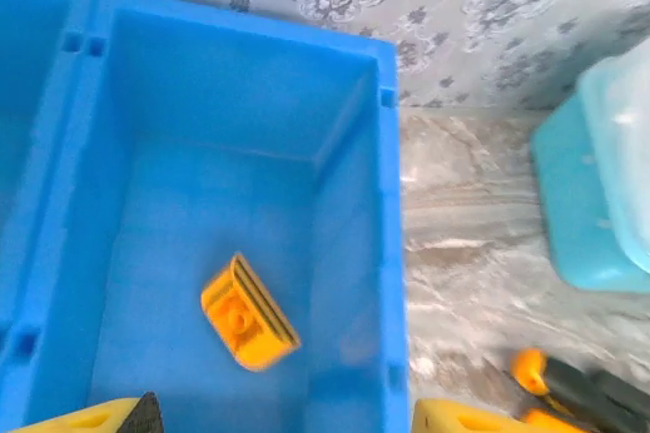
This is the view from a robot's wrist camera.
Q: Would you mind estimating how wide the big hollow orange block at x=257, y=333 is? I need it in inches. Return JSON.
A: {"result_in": 1.5}
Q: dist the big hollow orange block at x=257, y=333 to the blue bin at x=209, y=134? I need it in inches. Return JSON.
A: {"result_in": 5.4}
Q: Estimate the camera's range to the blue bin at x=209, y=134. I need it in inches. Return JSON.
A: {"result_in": 12.9}
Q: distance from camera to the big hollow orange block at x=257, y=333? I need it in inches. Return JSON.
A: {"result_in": 10.8}
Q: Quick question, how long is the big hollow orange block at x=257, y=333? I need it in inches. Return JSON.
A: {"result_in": 2.3}
